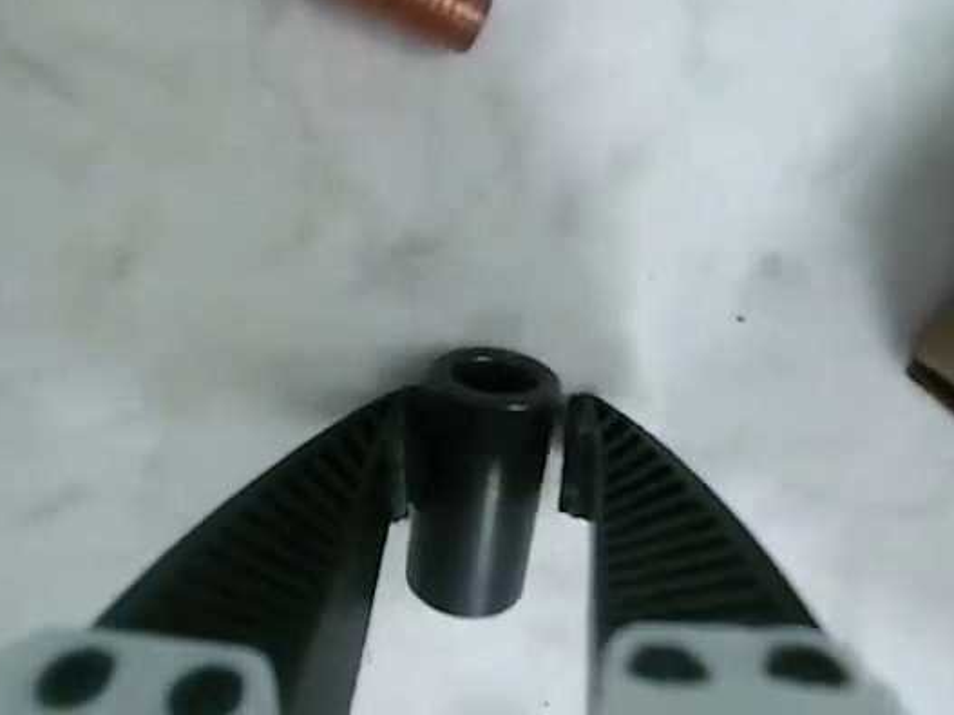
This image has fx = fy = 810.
Q: Could you tell me the width of the black sleeve seen at (475, 520)?
A: Around 21 mm
Q: From end to end, how long is the black sleeve seen at (475, 520)?
A: Around 41 mm
